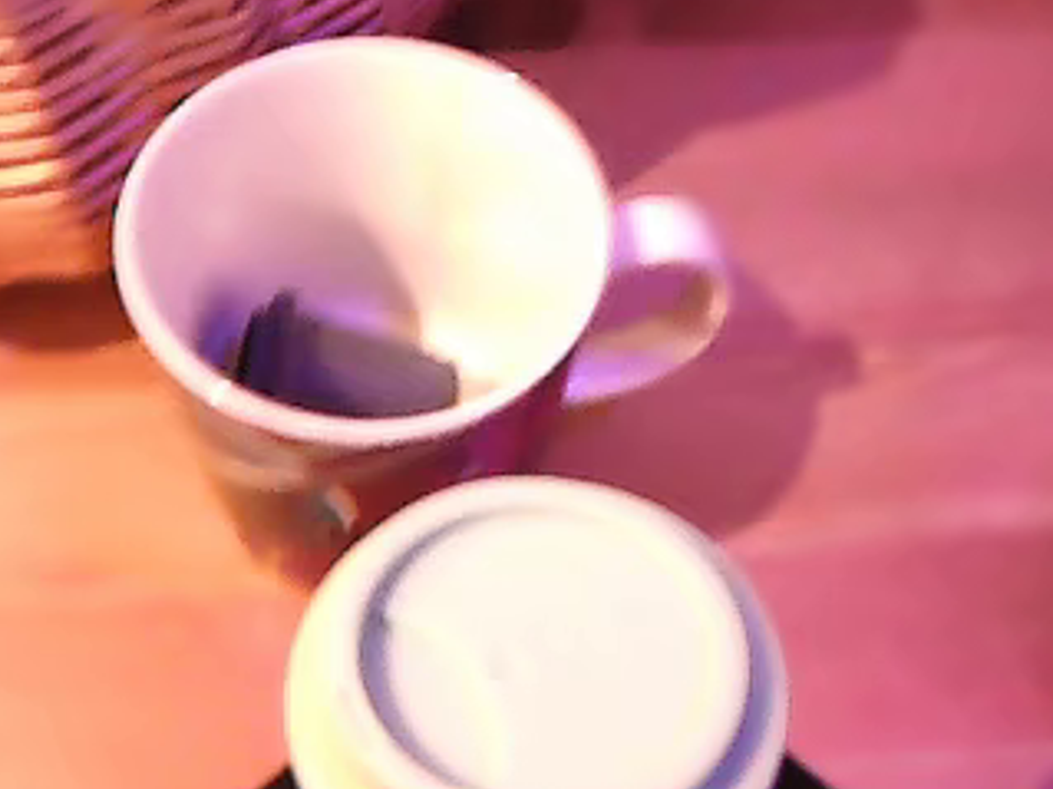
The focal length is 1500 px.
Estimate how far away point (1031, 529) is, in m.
0.322
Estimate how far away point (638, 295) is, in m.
0.286
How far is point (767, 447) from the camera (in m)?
0.329
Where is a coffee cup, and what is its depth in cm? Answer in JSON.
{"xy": [391, 183], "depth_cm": 29.5}
